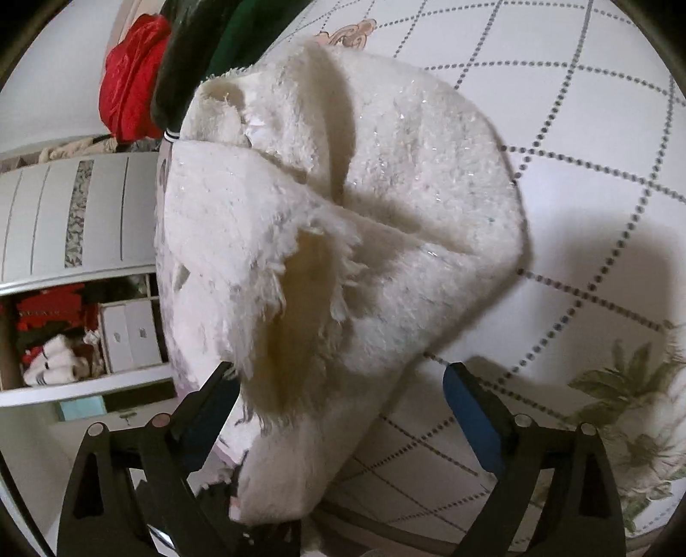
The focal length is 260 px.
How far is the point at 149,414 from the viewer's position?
5.623 ft

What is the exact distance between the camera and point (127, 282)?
129.8 cm

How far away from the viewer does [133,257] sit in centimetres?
126.5

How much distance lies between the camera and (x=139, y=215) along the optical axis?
4.278 feet

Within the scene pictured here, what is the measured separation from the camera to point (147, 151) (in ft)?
4.461

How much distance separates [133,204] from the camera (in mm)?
1275

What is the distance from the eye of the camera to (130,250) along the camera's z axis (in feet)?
4.111
